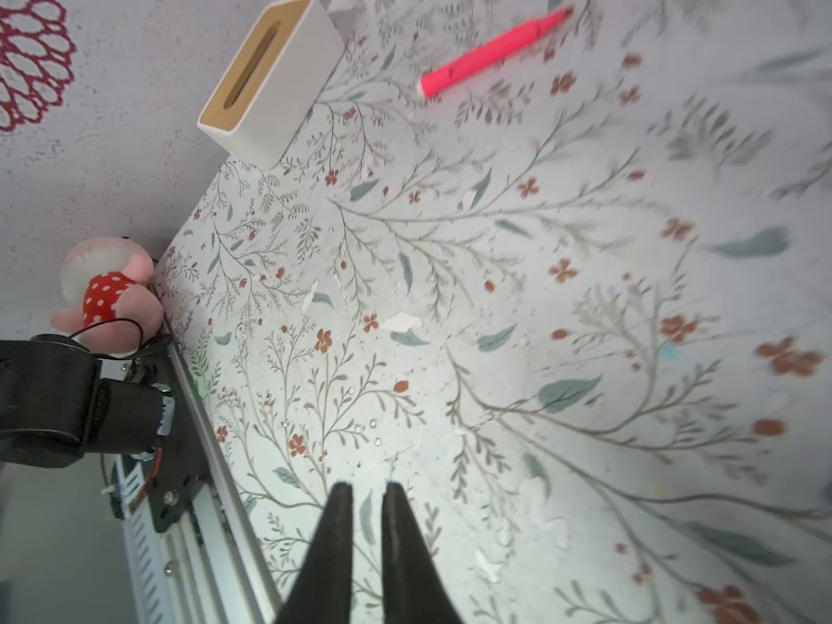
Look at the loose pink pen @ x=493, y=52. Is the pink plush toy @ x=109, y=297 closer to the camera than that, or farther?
farther
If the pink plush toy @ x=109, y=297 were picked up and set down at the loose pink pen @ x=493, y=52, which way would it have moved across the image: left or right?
right
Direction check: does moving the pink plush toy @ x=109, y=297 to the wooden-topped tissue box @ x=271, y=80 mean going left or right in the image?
right
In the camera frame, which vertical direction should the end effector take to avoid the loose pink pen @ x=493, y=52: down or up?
down
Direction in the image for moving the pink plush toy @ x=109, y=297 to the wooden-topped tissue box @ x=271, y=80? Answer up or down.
up
